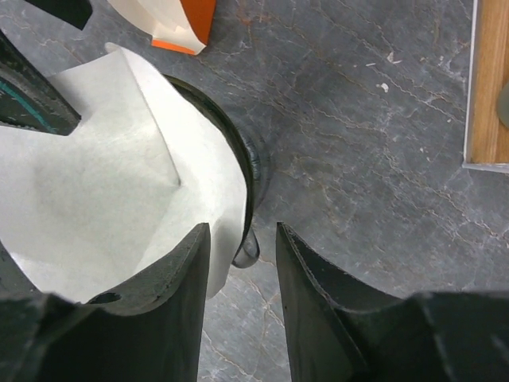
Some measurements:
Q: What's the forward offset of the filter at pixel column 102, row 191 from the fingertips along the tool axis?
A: 1.5 cm
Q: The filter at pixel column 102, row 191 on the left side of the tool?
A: Yes
